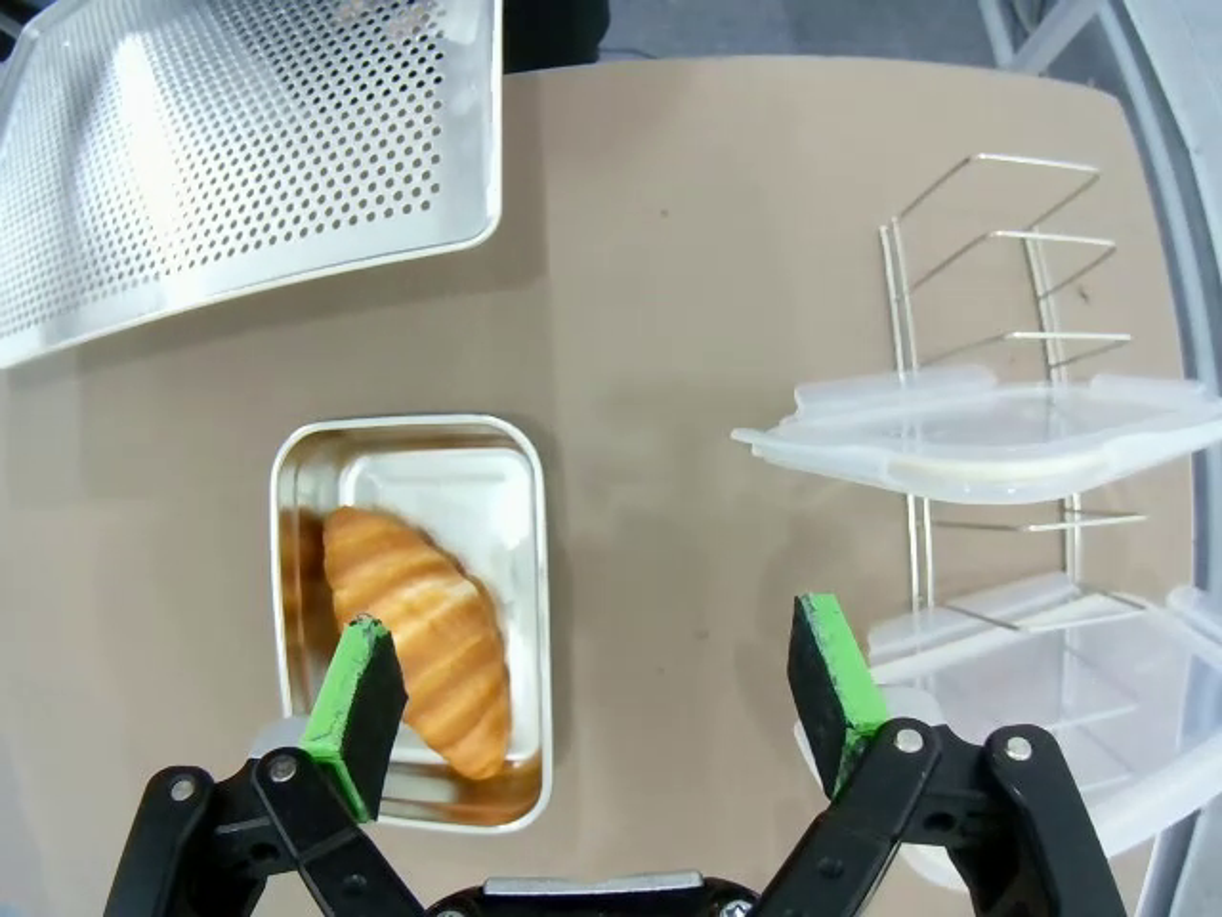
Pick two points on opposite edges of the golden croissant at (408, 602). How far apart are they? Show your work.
True size ≈ 14.0 cm
Endpoints: (345, 509), (507, 747)
Size in the image = √((507 − 345)² + (747 − 509)²) = 288 px
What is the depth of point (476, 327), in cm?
34.1
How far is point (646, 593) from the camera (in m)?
0.332
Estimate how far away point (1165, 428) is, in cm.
15.7
